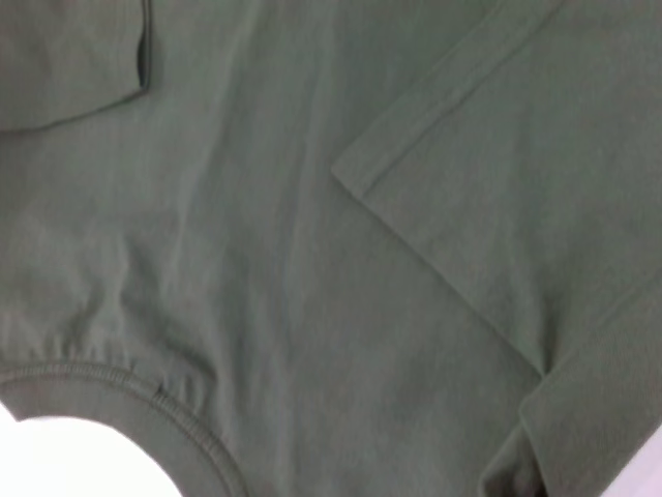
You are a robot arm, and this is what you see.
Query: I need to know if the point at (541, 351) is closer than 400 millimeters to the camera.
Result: yes
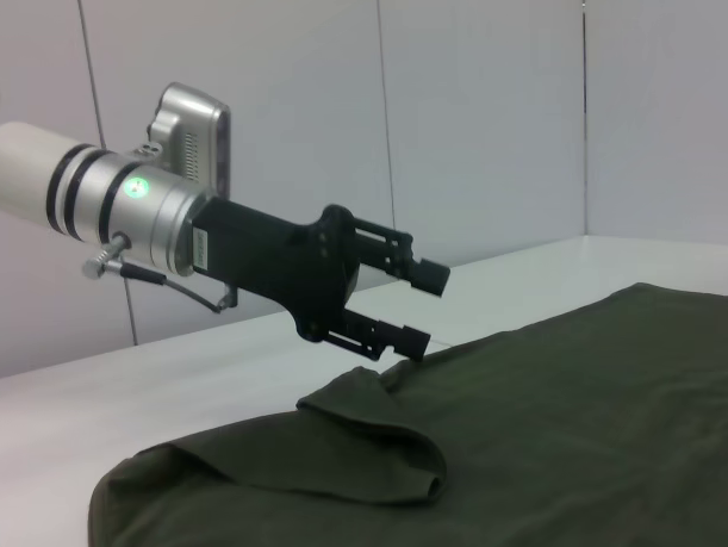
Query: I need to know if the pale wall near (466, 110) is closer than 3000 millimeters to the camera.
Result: yes
